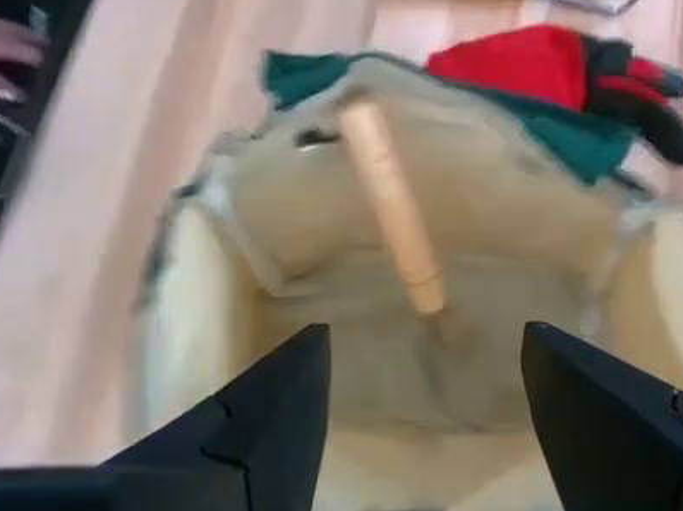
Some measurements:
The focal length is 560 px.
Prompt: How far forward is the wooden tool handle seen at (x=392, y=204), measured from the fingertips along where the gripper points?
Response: 93 mm

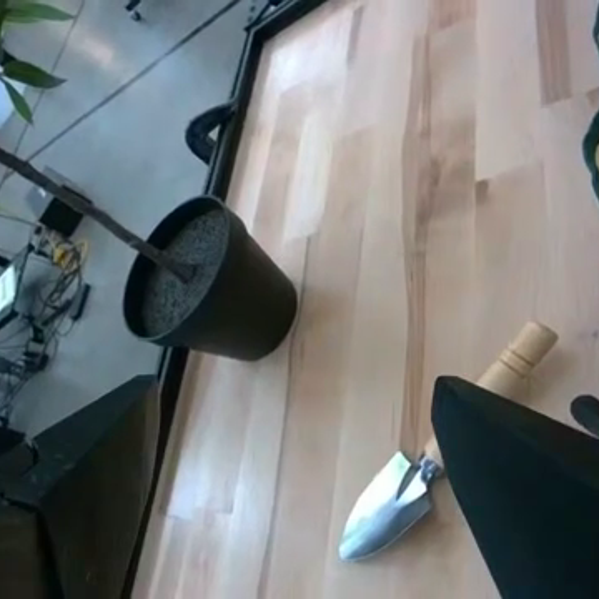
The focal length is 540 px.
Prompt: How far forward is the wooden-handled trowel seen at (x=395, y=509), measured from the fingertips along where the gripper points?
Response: 154 mm

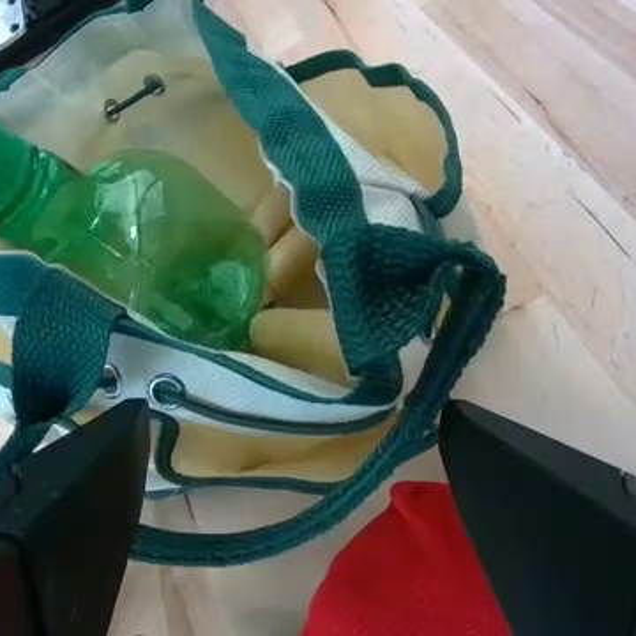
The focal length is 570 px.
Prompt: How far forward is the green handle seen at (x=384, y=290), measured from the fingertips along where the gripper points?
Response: 21 mm

